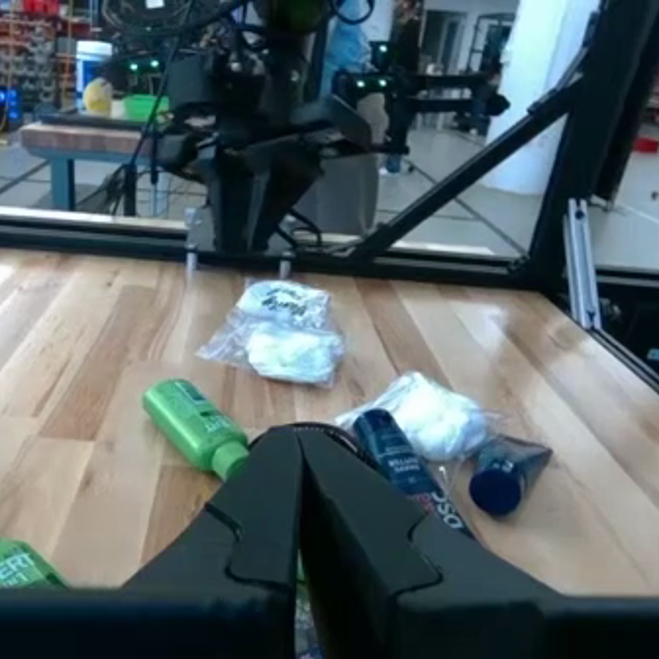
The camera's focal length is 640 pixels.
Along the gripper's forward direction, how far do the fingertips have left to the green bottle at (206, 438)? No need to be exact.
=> 0.25 m
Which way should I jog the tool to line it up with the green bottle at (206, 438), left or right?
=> left
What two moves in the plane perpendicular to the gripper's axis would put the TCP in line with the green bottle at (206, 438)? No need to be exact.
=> 0.03 m to the left, 0.12 m down
